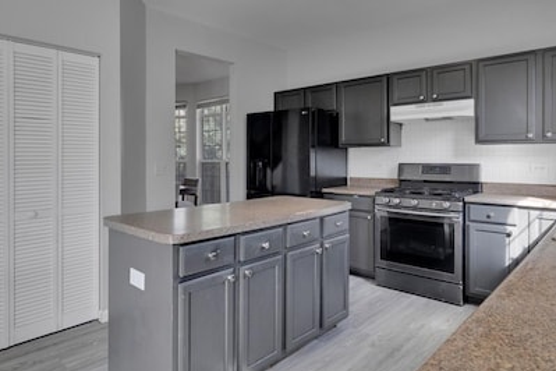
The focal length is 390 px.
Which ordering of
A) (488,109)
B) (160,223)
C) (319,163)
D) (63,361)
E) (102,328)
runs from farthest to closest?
1. (319,163)
2. (488,109)
3. (102,328)
4. (63,361)
5. (160,223)

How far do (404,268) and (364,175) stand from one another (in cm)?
134

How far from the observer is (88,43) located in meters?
2.84

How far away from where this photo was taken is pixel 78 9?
2766mm

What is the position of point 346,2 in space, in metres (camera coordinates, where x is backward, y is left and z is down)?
(-3.83, -0.67, -1.84)

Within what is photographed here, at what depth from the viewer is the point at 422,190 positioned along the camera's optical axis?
4117mm

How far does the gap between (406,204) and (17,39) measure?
3.52m

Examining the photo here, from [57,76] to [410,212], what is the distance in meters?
3.27

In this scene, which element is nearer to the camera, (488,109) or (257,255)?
(257,255)

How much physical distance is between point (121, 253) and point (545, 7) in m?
4.14

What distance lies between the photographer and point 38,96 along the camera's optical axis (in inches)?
103

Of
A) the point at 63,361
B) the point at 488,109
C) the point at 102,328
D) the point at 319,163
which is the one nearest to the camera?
the point at 63,361

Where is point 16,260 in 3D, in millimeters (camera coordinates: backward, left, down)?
(-2584, 1841, 518)

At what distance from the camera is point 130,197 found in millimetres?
3481

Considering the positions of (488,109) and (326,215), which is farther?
(488,109)

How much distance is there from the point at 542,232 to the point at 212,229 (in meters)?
2.69

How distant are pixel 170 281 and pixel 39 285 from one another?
5.15 feet

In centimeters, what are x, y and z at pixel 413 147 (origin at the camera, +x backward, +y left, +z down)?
(-444, -148, -44)

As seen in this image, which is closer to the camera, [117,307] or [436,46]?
[117,307]

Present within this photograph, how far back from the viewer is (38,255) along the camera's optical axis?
2.70 m

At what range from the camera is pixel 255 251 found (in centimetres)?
220

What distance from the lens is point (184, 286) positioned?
71.9 inches

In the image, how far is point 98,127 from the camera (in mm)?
2965
